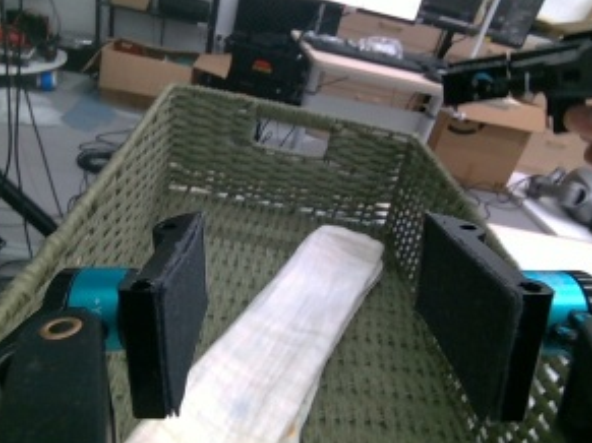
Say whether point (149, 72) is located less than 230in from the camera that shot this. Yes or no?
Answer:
Yes.
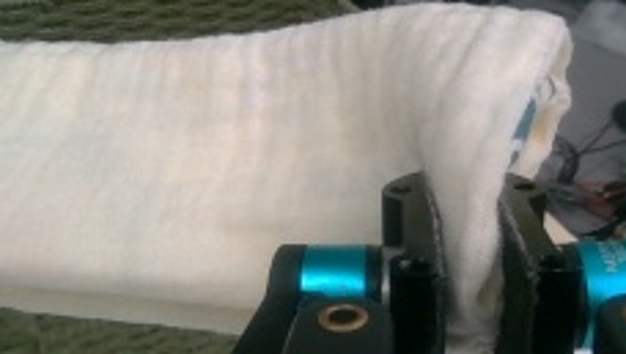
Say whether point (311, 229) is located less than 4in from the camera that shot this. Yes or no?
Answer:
No.
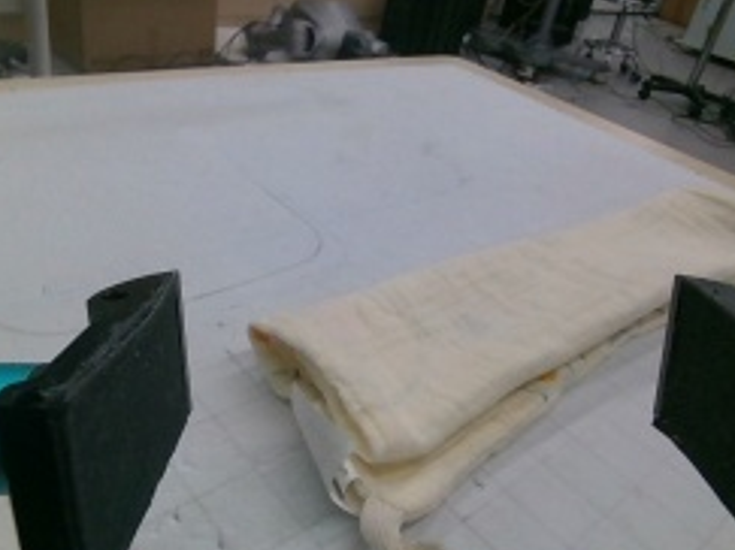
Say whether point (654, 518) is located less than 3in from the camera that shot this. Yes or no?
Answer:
No.
